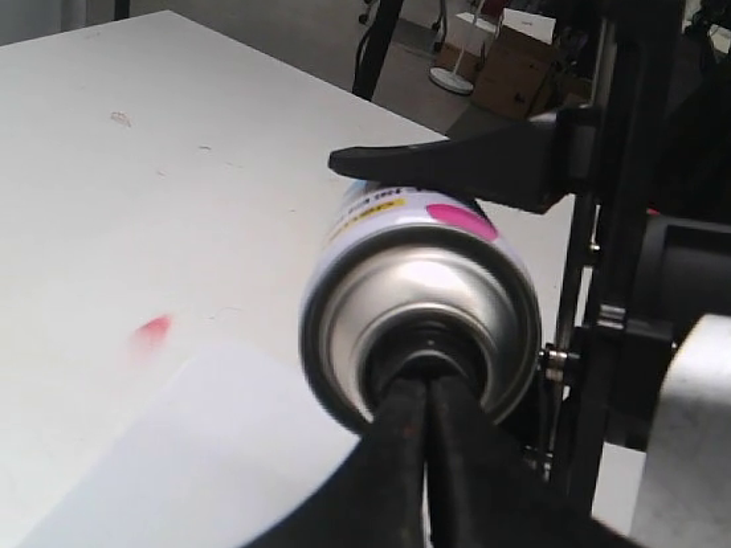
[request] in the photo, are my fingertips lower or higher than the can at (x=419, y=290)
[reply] Lower.
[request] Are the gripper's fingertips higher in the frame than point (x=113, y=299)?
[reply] No.
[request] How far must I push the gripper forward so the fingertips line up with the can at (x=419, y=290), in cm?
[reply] Approx. 3.3cm.
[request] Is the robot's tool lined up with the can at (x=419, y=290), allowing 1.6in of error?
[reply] Yes.
